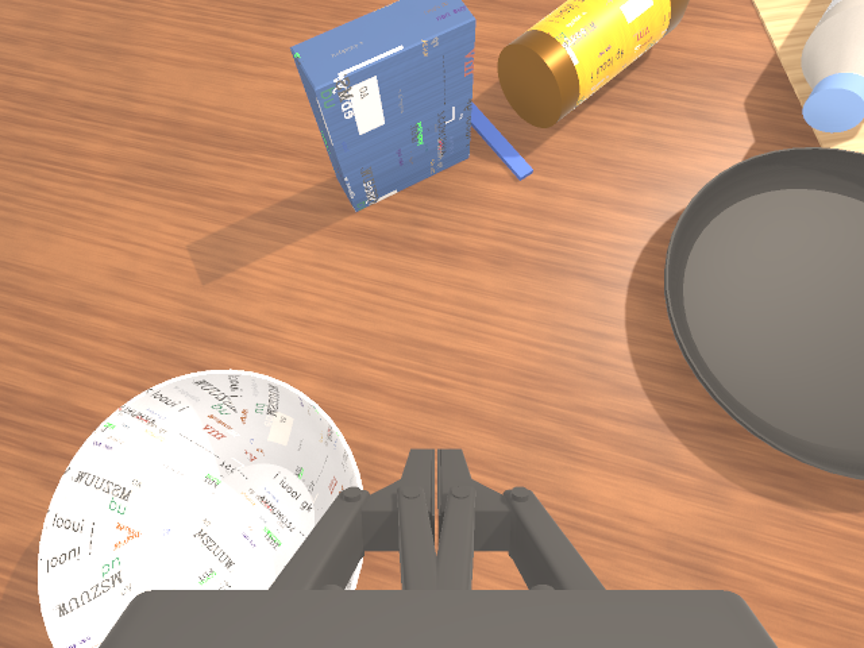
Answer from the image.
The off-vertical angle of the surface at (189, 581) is 36°.
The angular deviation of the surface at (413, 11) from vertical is 90°.
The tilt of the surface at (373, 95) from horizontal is 90°.
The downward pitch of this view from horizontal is 71°.
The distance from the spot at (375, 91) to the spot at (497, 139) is 11 cm.
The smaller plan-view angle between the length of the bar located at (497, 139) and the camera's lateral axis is 56°.
